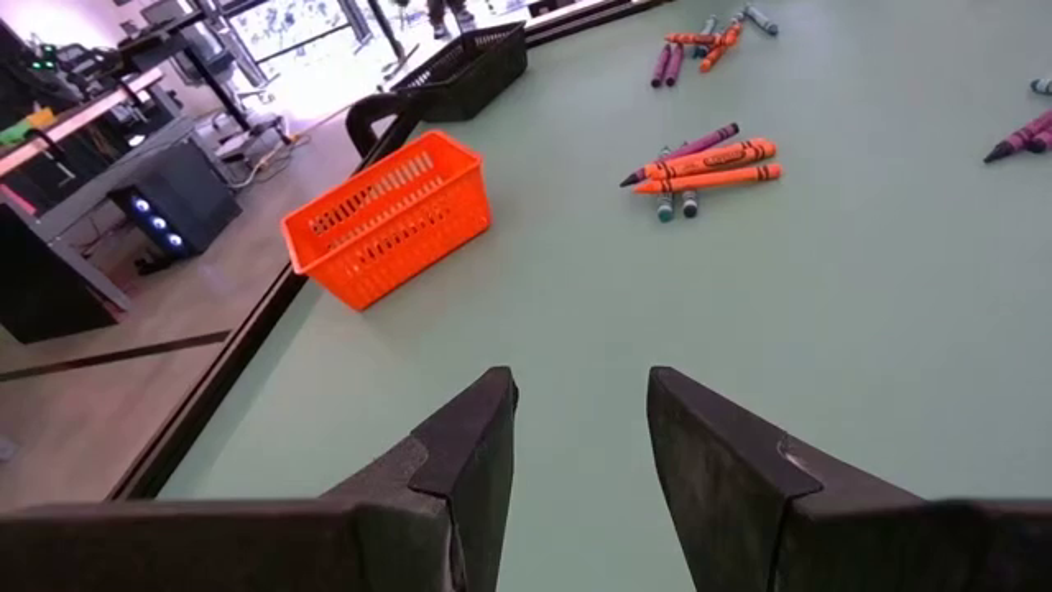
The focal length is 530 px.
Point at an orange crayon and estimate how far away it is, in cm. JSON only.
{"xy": [725, 157], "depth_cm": 35.9}
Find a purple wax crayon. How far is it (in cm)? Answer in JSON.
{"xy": [666, 50], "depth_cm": 52.7}
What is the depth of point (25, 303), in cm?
239.9
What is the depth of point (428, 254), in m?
0.409
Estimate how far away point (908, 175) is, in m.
0.304
